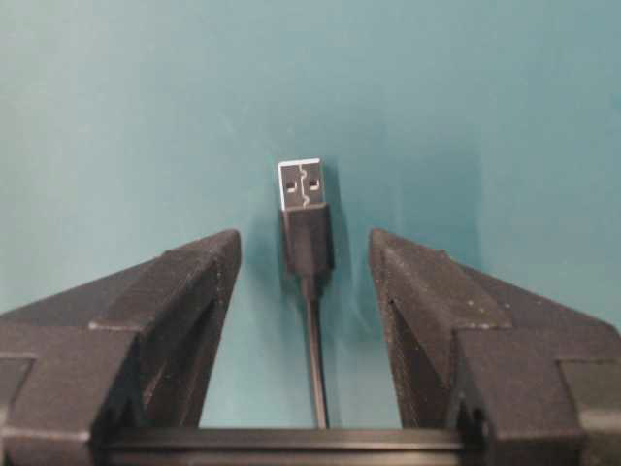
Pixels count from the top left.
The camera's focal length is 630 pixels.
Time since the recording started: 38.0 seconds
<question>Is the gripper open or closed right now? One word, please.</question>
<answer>Open</answer>
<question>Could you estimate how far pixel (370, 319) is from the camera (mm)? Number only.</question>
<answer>140</answer>
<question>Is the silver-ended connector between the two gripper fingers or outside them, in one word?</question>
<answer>Between</answer>
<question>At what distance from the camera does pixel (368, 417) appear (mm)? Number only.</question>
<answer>144</answer>
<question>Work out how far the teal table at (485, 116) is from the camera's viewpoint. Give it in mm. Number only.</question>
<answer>134</answer>
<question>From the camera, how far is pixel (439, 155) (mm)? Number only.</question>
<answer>135</answer>
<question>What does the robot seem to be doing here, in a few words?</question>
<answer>Lining up to grasp a USB plug</answer>
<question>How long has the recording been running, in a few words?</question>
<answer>38.0 seconds</answer>
